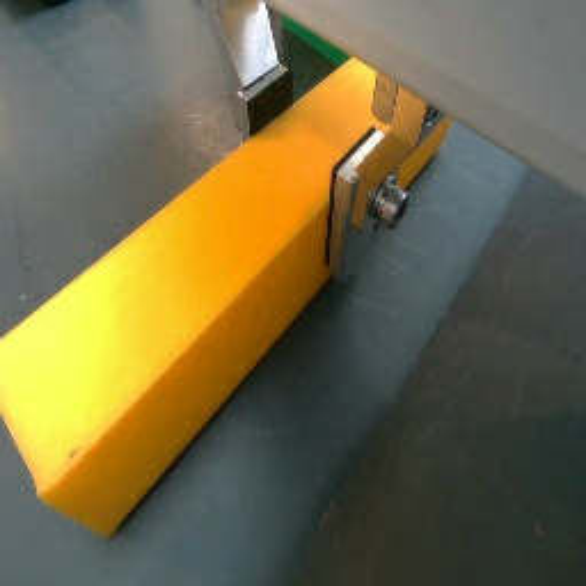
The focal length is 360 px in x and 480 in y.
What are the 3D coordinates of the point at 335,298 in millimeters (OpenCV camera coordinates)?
(20, 2, 149)

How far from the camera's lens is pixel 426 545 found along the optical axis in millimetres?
84

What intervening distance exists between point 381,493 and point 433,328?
6.5cm

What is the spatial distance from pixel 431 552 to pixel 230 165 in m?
0.103

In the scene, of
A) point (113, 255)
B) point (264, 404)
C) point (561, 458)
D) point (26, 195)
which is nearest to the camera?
point (561, 458)

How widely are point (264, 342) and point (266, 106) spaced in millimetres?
65

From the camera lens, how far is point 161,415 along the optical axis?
9.7 cm

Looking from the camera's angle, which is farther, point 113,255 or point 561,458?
point 113,255

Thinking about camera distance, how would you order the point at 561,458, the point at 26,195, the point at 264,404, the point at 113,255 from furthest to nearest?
the point at 26,195 → the point at 264,404 → the point at 113,255 → the point at 561,458

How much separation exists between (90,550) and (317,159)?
119mm

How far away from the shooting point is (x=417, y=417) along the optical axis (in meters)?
0.112

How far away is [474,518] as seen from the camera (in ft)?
0.269

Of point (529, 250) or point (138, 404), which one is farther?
point (529, 250)

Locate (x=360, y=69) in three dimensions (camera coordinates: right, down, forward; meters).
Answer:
(0.031, -0.070, 0.149)

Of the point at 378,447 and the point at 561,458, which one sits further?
the point at 378,447

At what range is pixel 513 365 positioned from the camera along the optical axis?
104 millimetres

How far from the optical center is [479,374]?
0.358 ft

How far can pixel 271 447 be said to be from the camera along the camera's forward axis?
0.123m

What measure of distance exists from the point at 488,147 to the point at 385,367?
12.5 cm

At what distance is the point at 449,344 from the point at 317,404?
50mm

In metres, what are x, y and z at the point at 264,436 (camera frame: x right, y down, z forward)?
(-0.008, 0.037, 0.124)

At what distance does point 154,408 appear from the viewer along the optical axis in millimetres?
93

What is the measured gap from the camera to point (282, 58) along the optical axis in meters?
0.220
